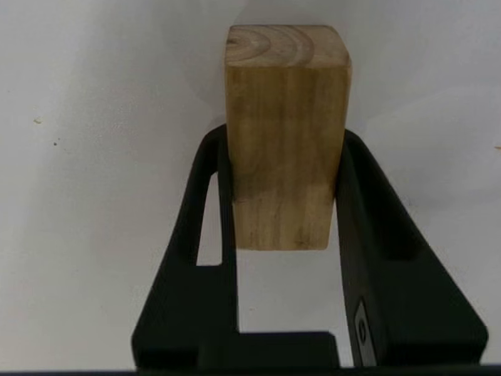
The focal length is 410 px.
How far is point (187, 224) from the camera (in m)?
0.088
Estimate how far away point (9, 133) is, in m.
0.140
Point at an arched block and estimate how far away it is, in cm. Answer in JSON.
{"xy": [286, 131], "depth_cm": 10.0}
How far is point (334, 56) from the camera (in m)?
0.094
